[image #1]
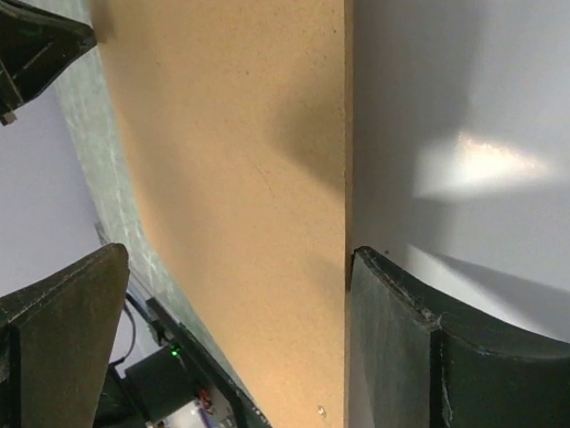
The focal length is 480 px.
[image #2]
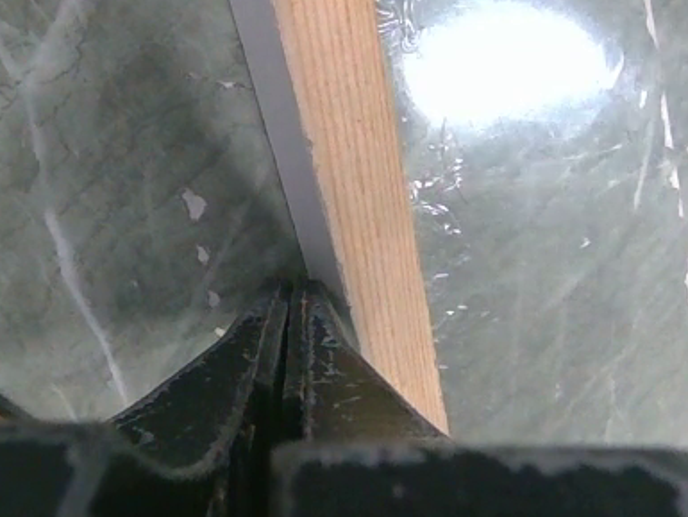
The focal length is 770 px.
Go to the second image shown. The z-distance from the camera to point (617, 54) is 6 in.
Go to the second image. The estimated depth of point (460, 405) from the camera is 8 in.
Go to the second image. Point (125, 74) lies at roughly 5 in from the camera.
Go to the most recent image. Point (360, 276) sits 6 in from the camera.
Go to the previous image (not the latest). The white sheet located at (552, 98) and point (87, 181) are 24 in apart.
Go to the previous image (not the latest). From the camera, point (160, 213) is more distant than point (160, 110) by 4 in.
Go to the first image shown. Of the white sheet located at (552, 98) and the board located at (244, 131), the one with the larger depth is the board.
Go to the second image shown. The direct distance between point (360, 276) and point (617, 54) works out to 3 in.
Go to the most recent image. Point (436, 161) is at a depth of 6 in.
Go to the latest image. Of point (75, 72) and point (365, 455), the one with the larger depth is point (75, 72).
